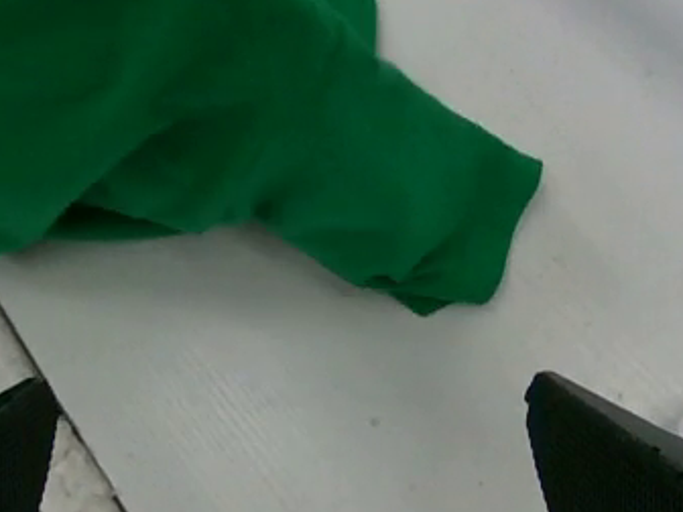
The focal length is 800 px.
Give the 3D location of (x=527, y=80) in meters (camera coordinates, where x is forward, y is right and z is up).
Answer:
(0.371, 0.084, 0.080)

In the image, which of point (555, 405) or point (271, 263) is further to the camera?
point (271, 263)

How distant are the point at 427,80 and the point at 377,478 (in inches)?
7.25

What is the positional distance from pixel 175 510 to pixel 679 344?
223 millimetres

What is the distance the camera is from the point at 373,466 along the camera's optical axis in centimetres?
33.5

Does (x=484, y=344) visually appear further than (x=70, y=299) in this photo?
No

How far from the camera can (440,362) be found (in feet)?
1.121

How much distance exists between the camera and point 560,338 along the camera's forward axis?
0.334 metres

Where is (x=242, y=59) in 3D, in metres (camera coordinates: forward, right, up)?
(0.208, -0.026, 0.051)

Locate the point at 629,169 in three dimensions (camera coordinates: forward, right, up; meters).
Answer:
(0.348, 0.122, 0.037)

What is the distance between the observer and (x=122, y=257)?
15.37 inches

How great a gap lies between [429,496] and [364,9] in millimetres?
231

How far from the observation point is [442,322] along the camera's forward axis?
0.347m

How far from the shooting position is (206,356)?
1.200 ft

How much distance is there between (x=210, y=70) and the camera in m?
0.211

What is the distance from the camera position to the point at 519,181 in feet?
1.114

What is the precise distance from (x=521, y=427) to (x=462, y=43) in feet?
0.591

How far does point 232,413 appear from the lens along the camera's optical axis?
0.355 m

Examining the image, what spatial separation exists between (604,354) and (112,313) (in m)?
0.225

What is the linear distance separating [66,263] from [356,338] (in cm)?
15.5

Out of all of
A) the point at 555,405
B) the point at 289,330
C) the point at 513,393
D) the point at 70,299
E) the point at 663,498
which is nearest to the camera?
the point at 663,498

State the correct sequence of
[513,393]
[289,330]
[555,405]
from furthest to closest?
[289,330] > [513,393] > [555,405]

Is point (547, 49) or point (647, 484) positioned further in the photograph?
point (547, 49)
